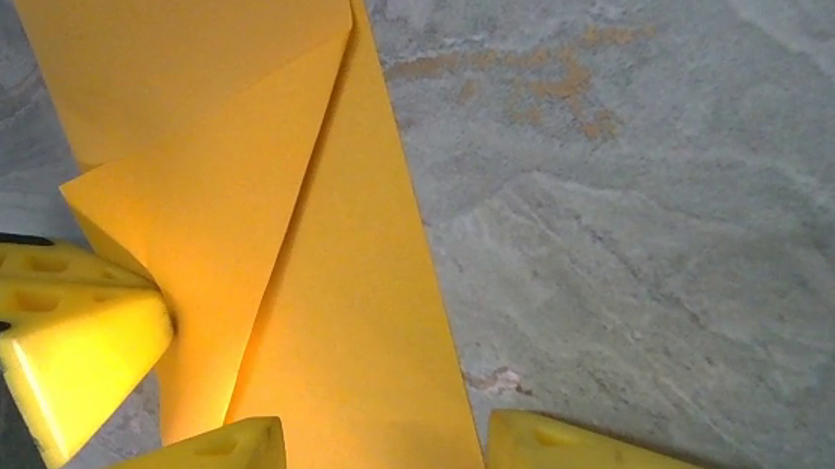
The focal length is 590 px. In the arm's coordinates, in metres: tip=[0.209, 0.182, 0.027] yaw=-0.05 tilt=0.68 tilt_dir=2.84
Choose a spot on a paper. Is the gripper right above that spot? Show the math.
Paper: at (348, 309)
Going straight down, the gripper lands at: (437, 399)
Offset right in the image ≈ -0.019 m
Offset up in the image ≈ 0.013 m
Image right, in the arm's axes = (cos(yaw), sin(yaw)) = (cos(-0.05), sin(-0.05)) = (0.999, -0.050)
Image up, in the arm's axes = (-sin(yaw), cos(yaw)) = (0.050, 0.999)
Move = offset right × image right + offset up × image up = -0.019 × (0.999, -0.050) + 0.013 × (0.050, 0.999) = (-0.018, 0.014) m
Target = tip + move = (0.209, 0.182) + (-0.018, 0.014) = (0.191, 0.196) m
Distance to move = √((-0.018)² + 0.014²) = 0.023 m
Lined up (within 0.02 m)? 0.023 ≥ 0.02, so no
